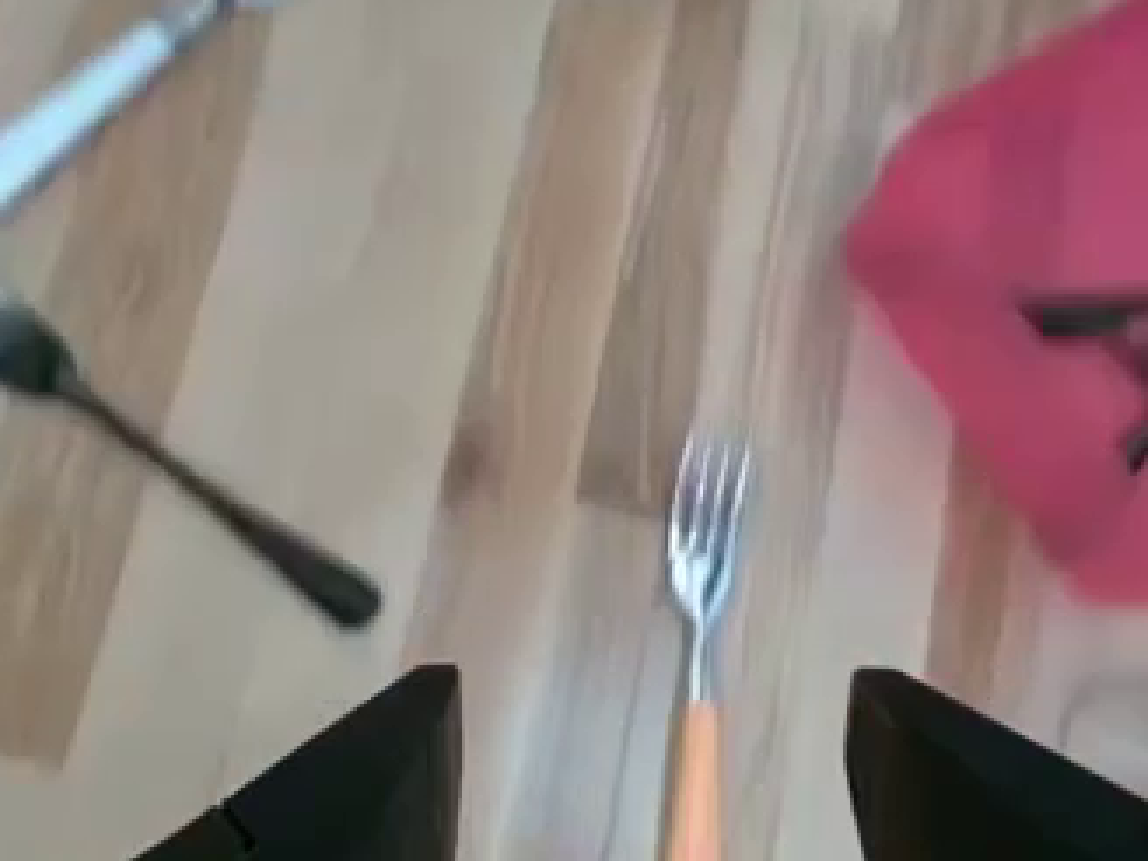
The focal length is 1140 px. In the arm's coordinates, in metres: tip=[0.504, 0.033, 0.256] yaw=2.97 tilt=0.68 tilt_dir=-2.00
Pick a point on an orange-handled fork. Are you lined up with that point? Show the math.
Orange-handled fork: at (694, 803)
Spot straight below the gripper: (419, 815)
Offset right in the picture ≈ 0.085 m
Offset up in the picture ≈ 0.005 m
Picture right, in the arm's axes = (cos(yaw), sin(yaw)) = (cos(2.97), sin(2.97)) = (-0.985, 0.171)
Picture up, in the arm's axes = (-sin(yaw), cos(yaw)) = (-0.171, -0.985)
Move = offset right × picture right + offset up × picture up = 0.085 × (-0.985, 0.171) + 0.005 × (-0.171, -0.985) = (-0.085, 0.010) m
Target = tip + move = (0.504, 0.033) + (-0.085, 0.010) = (0.419, 0.043) m
Distance to move = √((-0.085)² + 0.010²) = 0.086 m
Lined up (within 0.02 m)? 0.086 ≥ 0.02, so no
